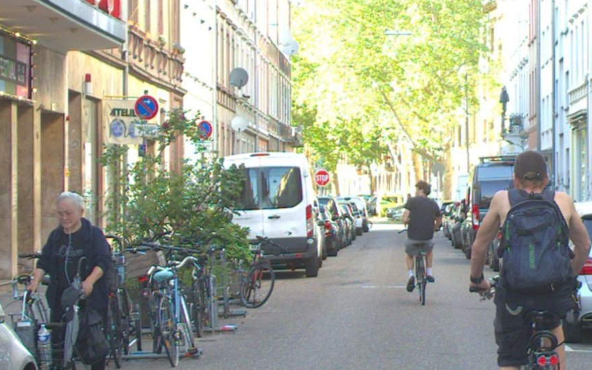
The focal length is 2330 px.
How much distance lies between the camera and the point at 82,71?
41709 mm

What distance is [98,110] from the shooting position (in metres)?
45.5

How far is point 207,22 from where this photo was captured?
67153 mm

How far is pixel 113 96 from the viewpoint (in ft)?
155

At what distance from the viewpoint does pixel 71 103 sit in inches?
1598

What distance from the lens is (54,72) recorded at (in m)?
38.6

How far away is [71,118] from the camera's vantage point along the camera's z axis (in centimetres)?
4218

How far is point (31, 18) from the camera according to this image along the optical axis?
34.4 meters

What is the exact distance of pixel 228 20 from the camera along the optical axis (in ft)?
242

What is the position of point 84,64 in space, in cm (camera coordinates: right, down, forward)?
(-377, -213, 4187)
